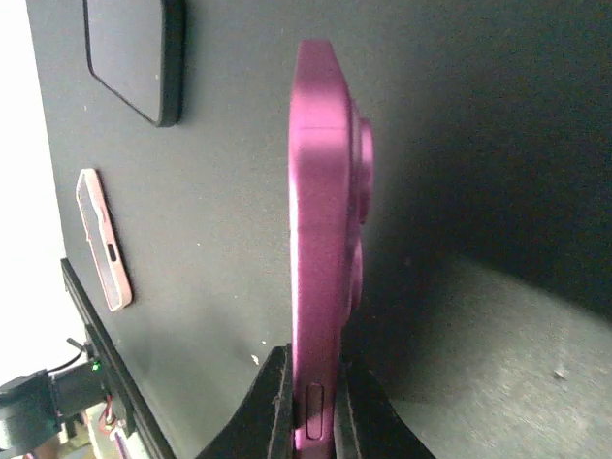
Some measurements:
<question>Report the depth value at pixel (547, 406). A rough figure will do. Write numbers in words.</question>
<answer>ten centimetres</answer>
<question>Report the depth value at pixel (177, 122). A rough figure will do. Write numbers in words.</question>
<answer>twenty-three centimetres</answer>
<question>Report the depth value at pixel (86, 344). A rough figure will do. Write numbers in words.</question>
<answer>sixty-one centimetres</answer>
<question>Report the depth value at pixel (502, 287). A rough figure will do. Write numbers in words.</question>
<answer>ten centimetres</answer>
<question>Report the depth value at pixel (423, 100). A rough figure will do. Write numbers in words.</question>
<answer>eleven centimetres</answer>
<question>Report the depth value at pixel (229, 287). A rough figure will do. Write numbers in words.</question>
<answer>twenty-two centimetres</answer>
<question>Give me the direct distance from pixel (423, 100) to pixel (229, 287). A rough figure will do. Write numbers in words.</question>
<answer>fifteen centimetres</answer>
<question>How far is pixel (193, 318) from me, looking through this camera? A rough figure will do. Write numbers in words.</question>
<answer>twenty-seven centimetres</answer>
